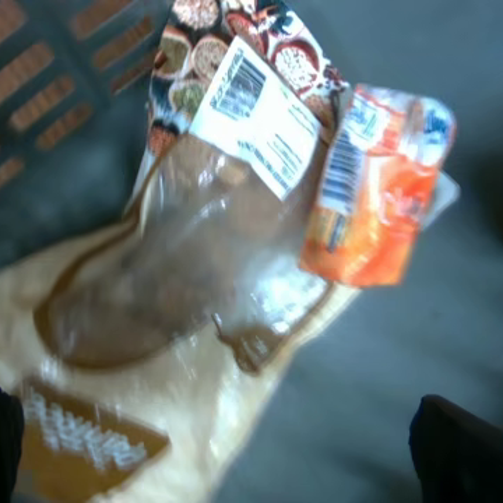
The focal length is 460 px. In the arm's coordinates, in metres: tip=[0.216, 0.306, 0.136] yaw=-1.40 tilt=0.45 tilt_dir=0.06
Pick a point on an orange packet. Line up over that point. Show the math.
Orange packet: at (393, 144)
Where the gripper would land: (198, 330)
Gap right in the image ≈ 0.067 m
Gap up in the image ≈ 0.072 m
Image right, in the arm's axes = (cos(yaw), sin(yaw)) = (cos(-1.40), sin(-1.40)) = (0.170, -0.985)
Image up, in the arm's axes = (-sin(yaw), cos(yaw)) = (0.985, 0.170)
Move = gap right * image right + gap up * image up = 0.067 * (0.170, -0.985) + 0.072 * (0.985, 0.170) = (0.082, -0.054) m
New position = tip + move = (0.216, 0.306) + (0.082, -0.054) = (0.298, 0.252) m
Distance to move = sqrt(0.082^2 + (-0.054)^2) = 0.098 m
Lined up to begin with (within 0.02 m)? 0.098 >= 0.02, so no
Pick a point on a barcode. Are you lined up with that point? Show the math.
Barcode: at (234, 105)
Where the gripper would land: (198, 330)
Gap right in the image ≈ 0.011 m
Gap up in the image ≈ 0.083 m
Image right, in the arm's axes = (cos(yaw), sin(yaw)) = (cos(-1.40), sin(-1.40)) = (0.170, -0.985)
Image up, in the arm's axes = (-sin(yaw), cos(yaw)) = (0.985, 0.170)
Move = gap right * image right + gap up * image up = 0.011 * (0.170, -0.985) + 0.083 * (0.985, 0.170) = (0.084, 0.003) m
New position = tip + move = (0.216, 0.306) + (0.084, 0.003) = (0.300, 0.309) m
Distance to move = sqrt(0.084^2 + 0.003^2) = 0.084 m
Lined up (within 0.02 m)? 0.084 >= 0.02, so no
